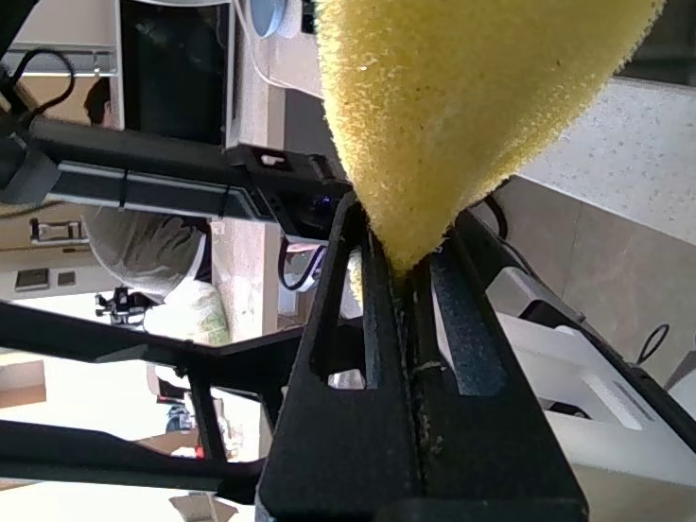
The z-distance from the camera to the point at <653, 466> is 401 millimetres.
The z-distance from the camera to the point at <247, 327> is 1629 millimetres.
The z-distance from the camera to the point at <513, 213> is 1885 millimetres.
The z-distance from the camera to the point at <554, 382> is 482 millimetres.
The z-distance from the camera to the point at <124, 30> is 1351 millimetres.
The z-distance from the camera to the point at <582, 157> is 495 millimetres.
